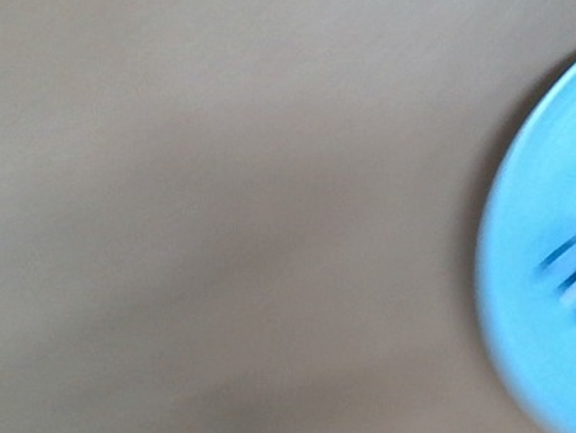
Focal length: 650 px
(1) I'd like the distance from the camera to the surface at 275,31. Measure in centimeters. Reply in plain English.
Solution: I'd estimate 25.7 centimetres.
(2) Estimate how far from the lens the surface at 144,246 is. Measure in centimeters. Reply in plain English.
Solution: The surface at 144,246 sits about 27.8 centimetres away.
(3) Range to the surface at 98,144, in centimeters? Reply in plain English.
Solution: That's 27.0 centimetres.
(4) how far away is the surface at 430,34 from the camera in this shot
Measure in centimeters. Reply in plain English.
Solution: Looks like 25.4 centimetres.
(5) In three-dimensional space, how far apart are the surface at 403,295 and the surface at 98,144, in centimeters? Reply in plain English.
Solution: Best guess: 13.7 centimetres.
